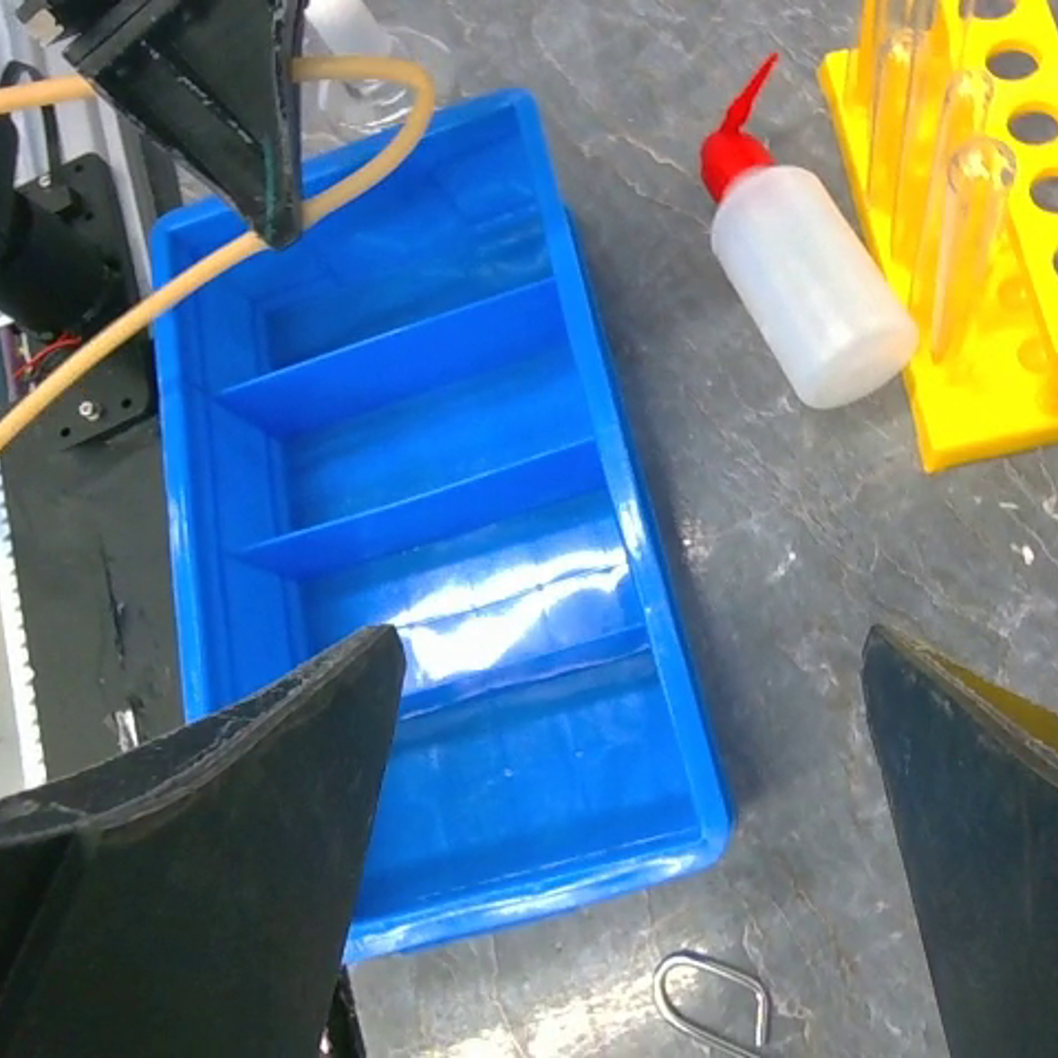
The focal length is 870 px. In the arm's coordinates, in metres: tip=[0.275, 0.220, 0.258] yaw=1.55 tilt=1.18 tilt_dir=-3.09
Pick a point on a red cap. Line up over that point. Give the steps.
Red cap: at (730, 153)
Where the gripper would land: (717, 733)
Error right in the picture ≈ 0.014 m
Error up in the picture ≈ 0.273 m
Picture right, in the arm's axes = (cos(yaw), sin(yaw)) = (cos(1.55), sin(1.55)) = (0.021, 1.000)
Picture up, in the arm's axes = (-sin(yaw), cos(yaw)) = (-1.000, 0.021)
Move = error right × picture right + error up × picture up = 0.014 × (0.021, 1.000) + 0.273 × (-1.000, 0.021) = (-0.273, 0.020) m
Goal = tip + move = (0.275, 0.220) + (-0.273, 0.020) = (0.002, 0.240) m
Length of the move = √((-0.273)² + 0.020²) = 0.274 m
Lined up before moving (within 0.02 m)? 0.274 ≥ 0.02, so no
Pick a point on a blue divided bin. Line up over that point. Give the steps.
Blue divided bin: at (397, 450)
Where the gripper would land: (717, 733)
Error right in the picture ≈ -0.167 m
Error up in the picture ≈ 0.153 m
Picture right, in the arm's axes = (cos(yaw), sin(yaw)) = (cos(1.55), sin(1.55)) = (0.021, 1.000)
Picture up, in the arm's axes = (-sin(yaw), cos(yaw)) = (-1.000, 0.021)
Move = error right × picture right + error up × picture up = -0.167 × (0.021, 1.000) + 0.153 × (-1.000, 0.021) = (-0.157, -0.164) m
Goal = tip + move = (0.275, 0.220) + (-0.157, -0.164) = (0.118, 0.056) m
Length of the move = √((-0.157)² + (-0.164)²) = 0.227 m
Lined up before moving (within 0.02 m)? 0.227 ≥ 0.02, so no
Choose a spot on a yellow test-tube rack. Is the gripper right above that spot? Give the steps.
Yellow test-tube rack: at (995, 221)
Where the gripper would land: (717, 733)
Error right in the picture ≈ 0.094 m
Error up in the picture ≈ 0.136 m
Picture right, in the arm's axes = (cos(yaw), sin(yaw)) = (cos(1.55), sin(1.55)) = (0.021, 1.000)
Picture up, in the arm's axes = (-sin(yaw), cos(yaw)) = (-1.000, 0.021)
Move = error right × picture right + error up × picture up = 0.094 × (0.021, 1.000) + 0.136 × (-1.000, 0.021) = (-0.134, 0.097) m
Goal = tip + move = (0.275, 0.220) + (-0.134, 0.097) = (0.141, 0.317) m
Length of the move = √((-0.134)² + 0.097²) = 0.165 m
Lined up (within 0.02 m)? 0.165 ≥ 0.02, so no
